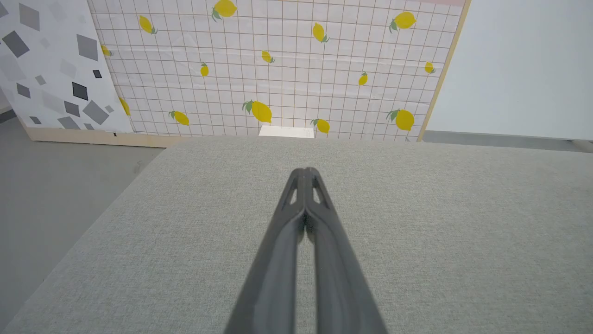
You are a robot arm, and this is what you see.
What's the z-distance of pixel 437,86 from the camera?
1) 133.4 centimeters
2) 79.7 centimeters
2
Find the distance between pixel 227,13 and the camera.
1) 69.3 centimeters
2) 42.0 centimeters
1
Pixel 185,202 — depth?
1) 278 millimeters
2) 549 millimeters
1
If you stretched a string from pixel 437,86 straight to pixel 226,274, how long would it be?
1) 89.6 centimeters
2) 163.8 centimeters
1
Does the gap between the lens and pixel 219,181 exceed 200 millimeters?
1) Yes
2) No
1
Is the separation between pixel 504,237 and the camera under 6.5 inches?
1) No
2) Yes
1
